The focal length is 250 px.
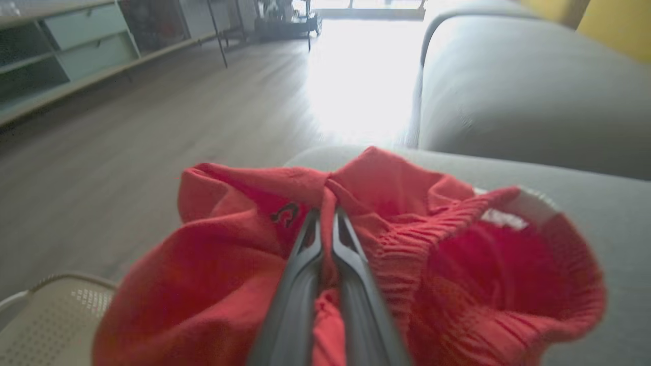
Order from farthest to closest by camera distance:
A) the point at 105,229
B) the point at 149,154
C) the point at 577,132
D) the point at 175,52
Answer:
the point at 175,52
the point at 149,154
the point at 105,229
the point at 577,132

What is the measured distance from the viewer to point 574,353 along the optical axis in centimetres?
14.2

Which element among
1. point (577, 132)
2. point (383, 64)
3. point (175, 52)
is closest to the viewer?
point (577, 132)

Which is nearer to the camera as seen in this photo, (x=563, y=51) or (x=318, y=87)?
(x=563, y=51)

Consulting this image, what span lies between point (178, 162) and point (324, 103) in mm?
794

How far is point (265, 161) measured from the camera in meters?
1.011

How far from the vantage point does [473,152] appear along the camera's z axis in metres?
0.454

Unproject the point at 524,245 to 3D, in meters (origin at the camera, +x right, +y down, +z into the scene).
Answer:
(0.108, 0.028, 0.131)

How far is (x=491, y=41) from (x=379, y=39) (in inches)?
74.81

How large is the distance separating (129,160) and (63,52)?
80.7 centimetres

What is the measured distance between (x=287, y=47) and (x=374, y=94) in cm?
127.5

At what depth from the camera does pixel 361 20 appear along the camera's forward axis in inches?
122.15

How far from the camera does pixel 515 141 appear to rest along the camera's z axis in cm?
42.6

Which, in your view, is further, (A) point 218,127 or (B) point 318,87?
(B) point 318,87

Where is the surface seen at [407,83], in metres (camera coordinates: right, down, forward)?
(0.509, -0.691, 1.542)

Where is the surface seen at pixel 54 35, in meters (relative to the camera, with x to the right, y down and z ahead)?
(-1.346, -0.788, 1.133)

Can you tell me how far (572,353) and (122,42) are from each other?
7.272 ft

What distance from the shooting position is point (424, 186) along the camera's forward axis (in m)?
0.151

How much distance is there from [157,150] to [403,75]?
4.917 ft

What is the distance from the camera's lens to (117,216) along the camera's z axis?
2.669 feet

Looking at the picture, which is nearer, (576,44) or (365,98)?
(576,44)

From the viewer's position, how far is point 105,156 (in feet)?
3.526

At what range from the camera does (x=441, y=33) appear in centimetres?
105.4
